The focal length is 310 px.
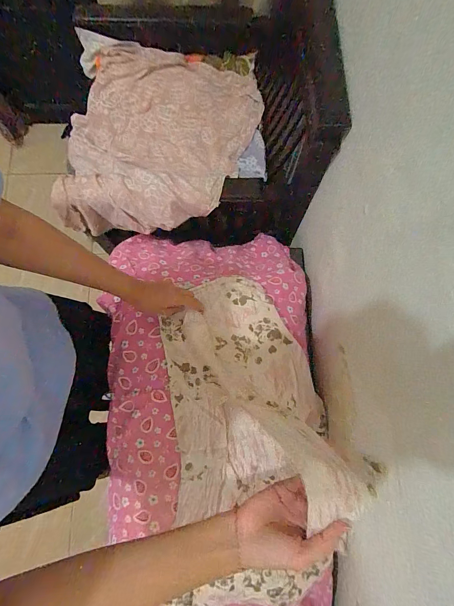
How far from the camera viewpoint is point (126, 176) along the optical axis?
0.79m

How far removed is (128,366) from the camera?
633mm

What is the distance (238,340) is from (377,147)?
0.49 m

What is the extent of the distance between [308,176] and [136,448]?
73.9cm

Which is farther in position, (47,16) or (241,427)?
(47,16)

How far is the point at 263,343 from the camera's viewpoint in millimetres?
621

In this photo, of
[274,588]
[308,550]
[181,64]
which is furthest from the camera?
[181,64]

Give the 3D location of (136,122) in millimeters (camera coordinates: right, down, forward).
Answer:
(-283, -568, 995)

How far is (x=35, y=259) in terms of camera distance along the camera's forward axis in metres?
0.42

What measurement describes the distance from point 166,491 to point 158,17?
1.38m

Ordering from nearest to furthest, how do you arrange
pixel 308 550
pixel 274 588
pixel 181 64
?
1. pixel 308 550
2. pixel 274 588
3. pixel 181 64

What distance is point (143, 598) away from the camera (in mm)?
280

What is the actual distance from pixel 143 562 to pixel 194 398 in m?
0.29

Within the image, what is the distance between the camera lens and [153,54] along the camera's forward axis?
1.02 m

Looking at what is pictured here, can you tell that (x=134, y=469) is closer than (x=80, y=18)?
Yes

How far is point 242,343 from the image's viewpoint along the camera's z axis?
0.62m

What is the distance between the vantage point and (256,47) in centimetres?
99.7

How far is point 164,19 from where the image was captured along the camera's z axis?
1.04 m

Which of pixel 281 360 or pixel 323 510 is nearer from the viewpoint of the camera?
pixel 323 510

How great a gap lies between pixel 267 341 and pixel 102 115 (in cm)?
91.5

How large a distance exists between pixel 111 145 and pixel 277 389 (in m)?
0.90

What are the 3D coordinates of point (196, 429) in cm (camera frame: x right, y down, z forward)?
(-5.6, 23.2, 56.5)

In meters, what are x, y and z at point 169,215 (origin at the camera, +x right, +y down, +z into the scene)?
(-0.146, -0.222, 0.795)
